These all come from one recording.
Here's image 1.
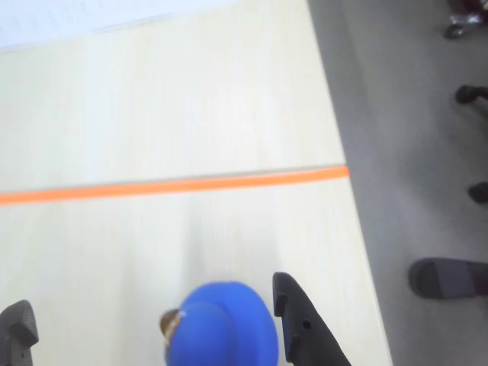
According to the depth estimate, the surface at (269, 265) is 18.6 cm from the camera.
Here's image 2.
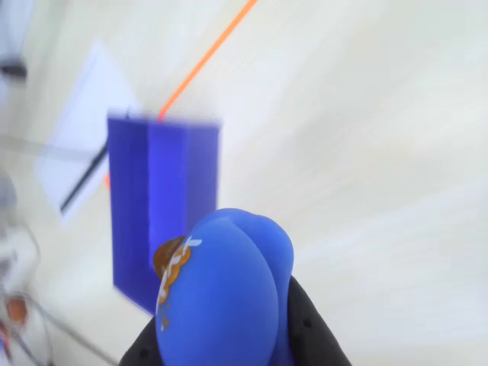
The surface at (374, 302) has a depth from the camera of 20.3 cm.
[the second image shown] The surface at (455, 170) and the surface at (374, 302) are 10.8 cm apart.
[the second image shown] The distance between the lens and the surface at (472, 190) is 16.9 cm.
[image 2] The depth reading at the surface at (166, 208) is 31.4 cm.
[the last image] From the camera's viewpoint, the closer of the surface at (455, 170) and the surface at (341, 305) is the surface at (455, 170).
